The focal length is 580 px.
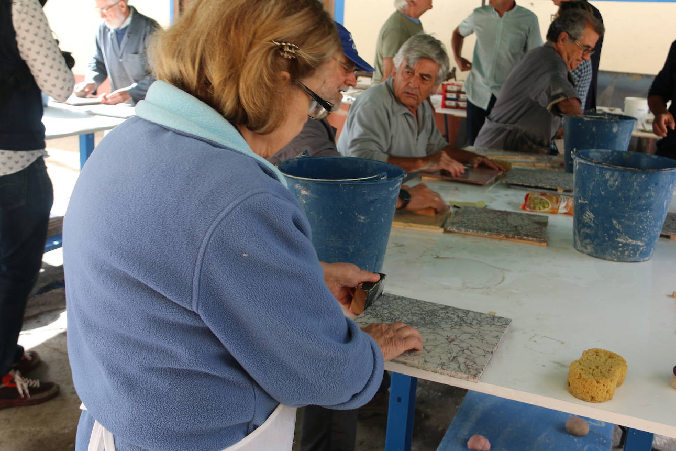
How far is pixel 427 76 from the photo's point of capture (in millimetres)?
2573

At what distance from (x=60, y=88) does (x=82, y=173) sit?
1.53 m

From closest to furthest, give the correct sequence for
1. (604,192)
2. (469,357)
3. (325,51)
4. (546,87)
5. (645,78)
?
(325,51)
(469,357)
(604,192)
(546,87)
(645,78)

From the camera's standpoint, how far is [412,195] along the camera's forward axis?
201cm

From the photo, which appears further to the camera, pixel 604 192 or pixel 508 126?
pixel 508 126

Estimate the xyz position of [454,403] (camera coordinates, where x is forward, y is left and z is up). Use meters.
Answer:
(2.71, -0.54, -0.83)

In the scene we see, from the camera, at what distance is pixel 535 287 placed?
4.95 ft

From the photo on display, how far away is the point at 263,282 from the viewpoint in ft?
2.53

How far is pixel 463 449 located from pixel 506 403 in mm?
312

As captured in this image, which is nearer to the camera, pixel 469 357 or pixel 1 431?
pixel 469 357

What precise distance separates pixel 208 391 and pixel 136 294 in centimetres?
18

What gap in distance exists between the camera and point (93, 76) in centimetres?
479

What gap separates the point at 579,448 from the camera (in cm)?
169

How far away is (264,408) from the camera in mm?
920

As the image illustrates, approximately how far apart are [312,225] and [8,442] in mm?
1741

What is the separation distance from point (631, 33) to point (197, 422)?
710 centimetres

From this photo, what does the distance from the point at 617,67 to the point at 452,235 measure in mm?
5843

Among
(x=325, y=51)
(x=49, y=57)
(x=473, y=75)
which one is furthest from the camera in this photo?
(x=473, y=75)

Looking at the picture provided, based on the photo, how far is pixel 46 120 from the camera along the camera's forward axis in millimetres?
3715

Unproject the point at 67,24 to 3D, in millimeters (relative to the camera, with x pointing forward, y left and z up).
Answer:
(9064, 4228, 3146)

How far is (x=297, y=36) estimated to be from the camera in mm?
888

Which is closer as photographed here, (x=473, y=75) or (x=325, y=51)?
(x=325, y=51)

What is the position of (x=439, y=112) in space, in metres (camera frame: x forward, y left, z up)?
(6.15, -1.07, 1.19)
